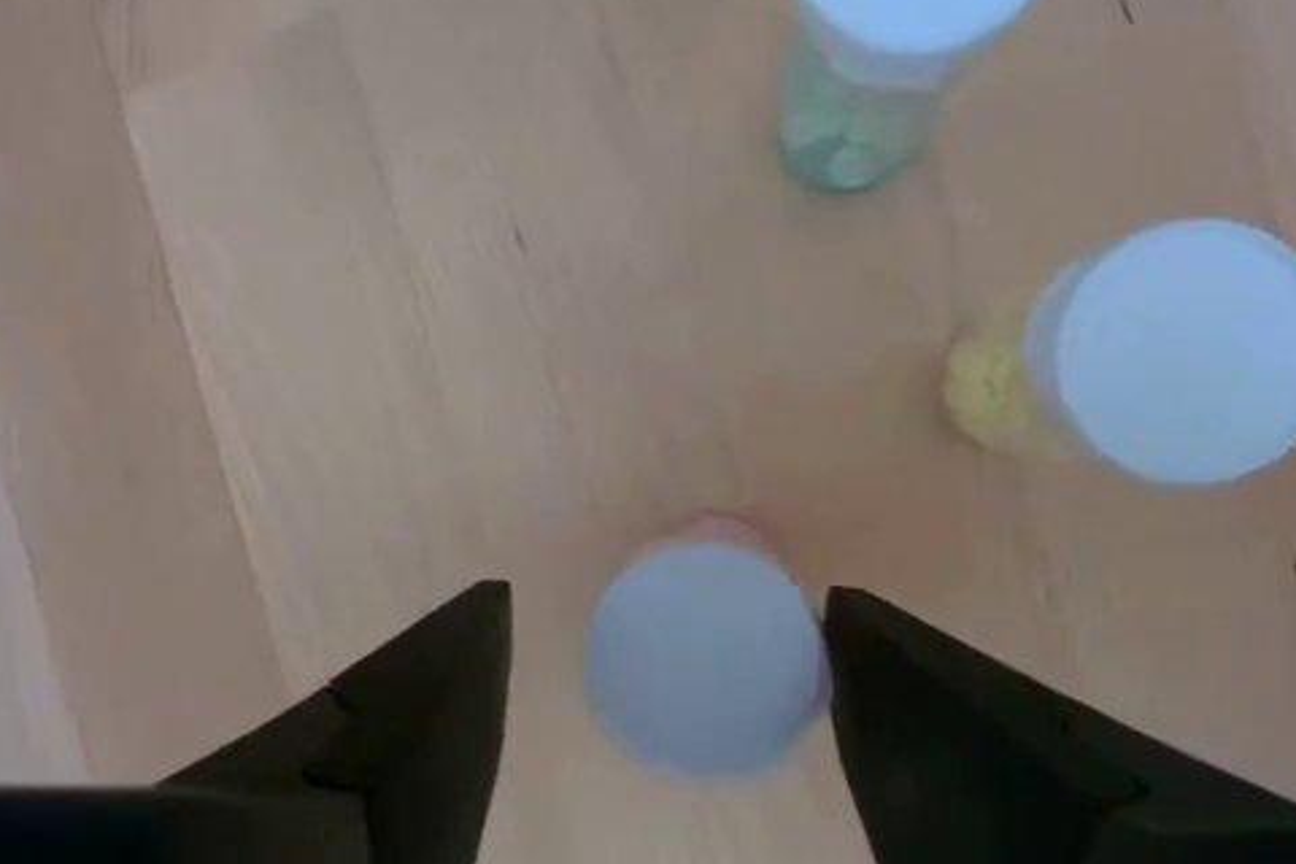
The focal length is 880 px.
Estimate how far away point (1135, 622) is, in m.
0.147
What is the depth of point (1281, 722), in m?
0.144
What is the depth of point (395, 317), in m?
0.165
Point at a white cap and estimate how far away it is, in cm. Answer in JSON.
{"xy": [706, 654], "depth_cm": 9.7}
